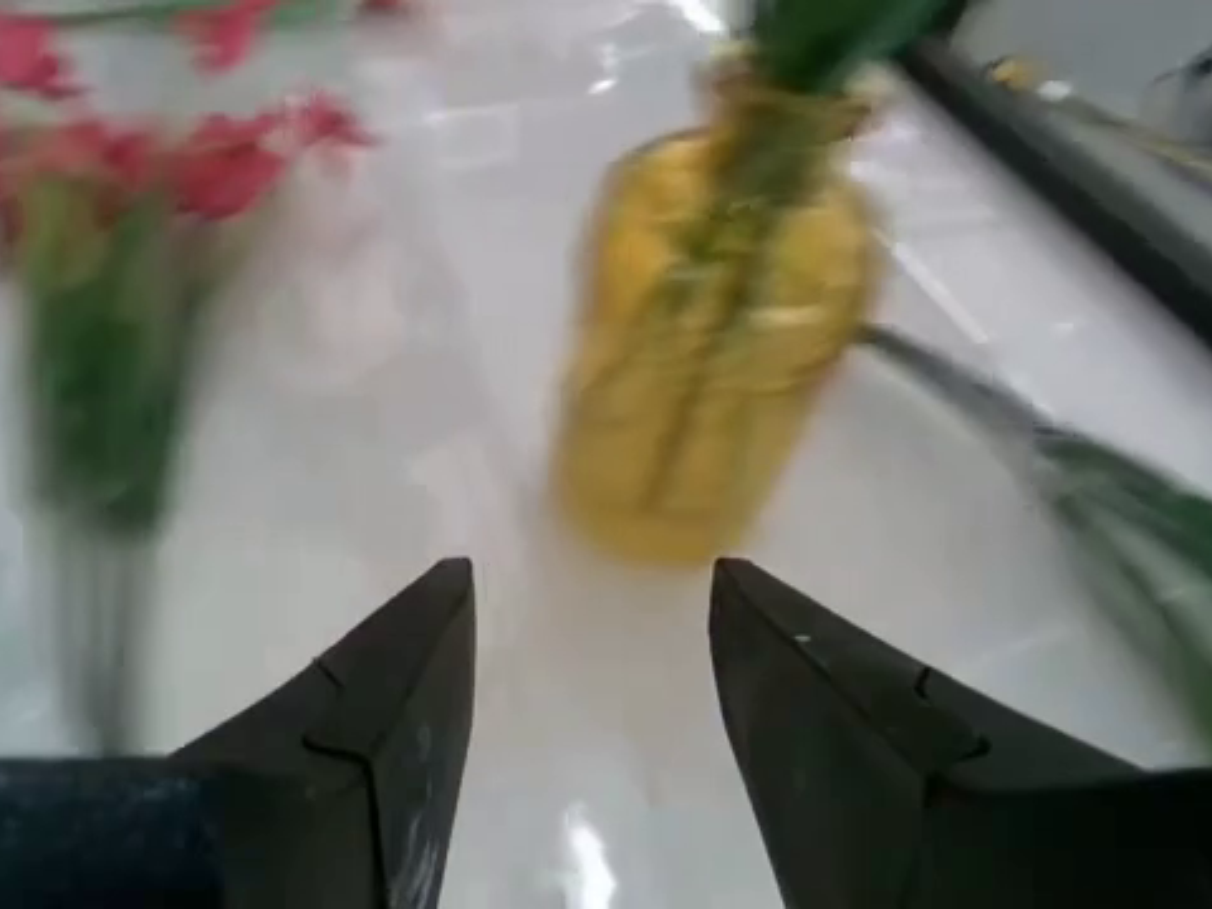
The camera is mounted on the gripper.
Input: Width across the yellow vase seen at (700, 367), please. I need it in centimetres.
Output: 5.9 cm
